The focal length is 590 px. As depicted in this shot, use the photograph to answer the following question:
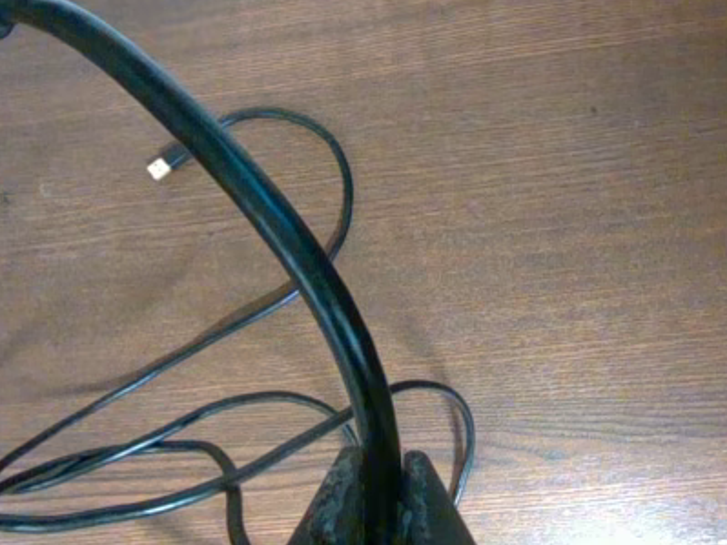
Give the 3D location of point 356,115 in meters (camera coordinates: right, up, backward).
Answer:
(-0.005, 0.111, -0.418)

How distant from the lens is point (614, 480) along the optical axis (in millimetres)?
370

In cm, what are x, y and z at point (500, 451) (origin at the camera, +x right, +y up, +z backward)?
(8.8, -11.5, -37.8)

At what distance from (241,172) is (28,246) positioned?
408mm

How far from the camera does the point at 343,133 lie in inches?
16.41

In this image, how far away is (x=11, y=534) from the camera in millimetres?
401

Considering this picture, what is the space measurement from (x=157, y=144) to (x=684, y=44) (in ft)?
1.251

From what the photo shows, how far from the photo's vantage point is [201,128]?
8.2cm

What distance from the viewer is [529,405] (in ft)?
1.248

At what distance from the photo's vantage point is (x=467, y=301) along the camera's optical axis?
39.3cm

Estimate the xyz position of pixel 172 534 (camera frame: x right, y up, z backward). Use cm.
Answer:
(-12.4, -17.0, -39.1)

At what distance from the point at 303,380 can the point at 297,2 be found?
27.3 cm

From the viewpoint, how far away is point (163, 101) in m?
0.082

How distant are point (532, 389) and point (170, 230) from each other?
269 mm

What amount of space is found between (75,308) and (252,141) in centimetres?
16.8

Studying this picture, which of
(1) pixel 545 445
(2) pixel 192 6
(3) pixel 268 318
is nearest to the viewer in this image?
(1) pixel 545 445

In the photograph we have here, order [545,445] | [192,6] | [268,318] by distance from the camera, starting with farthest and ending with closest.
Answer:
[192,6], [268,318], [545,445]

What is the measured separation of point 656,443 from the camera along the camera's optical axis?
370 millimetres

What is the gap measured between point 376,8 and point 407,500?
0.417 m

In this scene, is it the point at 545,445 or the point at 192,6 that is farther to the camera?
the point at 192,6

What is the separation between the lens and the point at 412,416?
0.386 meters

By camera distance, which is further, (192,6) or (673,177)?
(192,6)
